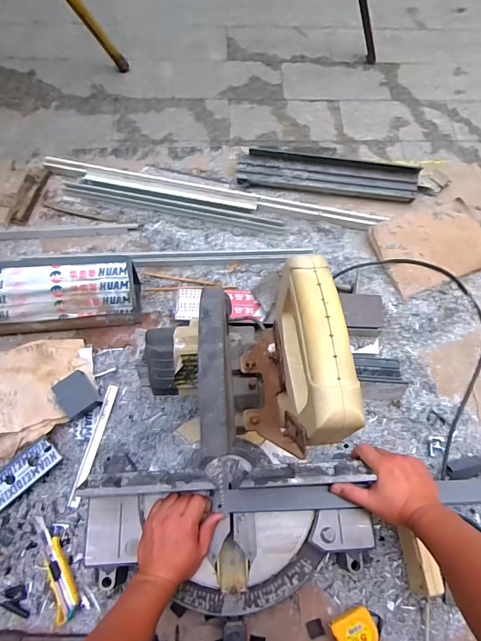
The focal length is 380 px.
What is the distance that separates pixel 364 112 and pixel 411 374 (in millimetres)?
1913

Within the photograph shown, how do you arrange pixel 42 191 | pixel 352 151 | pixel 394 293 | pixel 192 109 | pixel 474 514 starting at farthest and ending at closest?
1. pixel 192 109
2. pixel 352 151
3. pixel 42 191
4. pixel 394 293
5. pixel 474 514

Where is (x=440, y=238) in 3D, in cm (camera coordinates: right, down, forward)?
(46.0, -18.2, 89.6)

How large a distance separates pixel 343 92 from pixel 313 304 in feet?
7.846

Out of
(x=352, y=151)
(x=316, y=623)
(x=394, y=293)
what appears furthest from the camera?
(x=352, y=151)

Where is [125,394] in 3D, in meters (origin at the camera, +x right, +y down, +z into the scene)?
(-0.237, 0.157, 0.786)

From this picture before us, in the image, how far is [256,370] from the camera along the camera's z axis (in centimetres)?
43.7

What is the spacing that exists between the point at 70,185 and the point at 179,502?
0.790 metres

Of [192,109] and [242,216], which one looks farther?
[192,109]

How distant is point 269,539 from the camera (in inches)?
23.23

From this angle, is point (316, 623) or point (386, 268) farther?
point (386, 268)

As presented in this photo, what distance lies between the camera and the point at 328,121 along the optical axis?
85.02 inches

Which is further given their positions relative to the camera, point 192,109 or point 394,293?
point 192,109

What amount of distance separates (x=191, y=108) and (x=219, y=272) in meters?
1.666

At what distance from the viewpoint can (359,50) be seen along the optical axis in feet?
7.783

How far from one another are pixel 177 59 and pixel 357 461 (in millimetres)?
2477

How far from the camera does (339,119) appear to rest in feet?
7.149

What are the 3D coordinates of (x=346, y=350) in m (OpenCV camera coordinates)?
(0.080, 0.024, 0.284)

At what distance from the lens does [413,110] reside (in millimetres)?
2229

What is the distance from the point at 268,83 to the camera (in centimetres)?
227.8

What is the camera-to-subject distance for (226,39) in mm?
2484

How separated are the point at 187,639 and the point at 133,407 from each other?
16.78 inches

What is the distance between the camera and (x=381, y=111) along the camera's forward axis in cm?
221.6
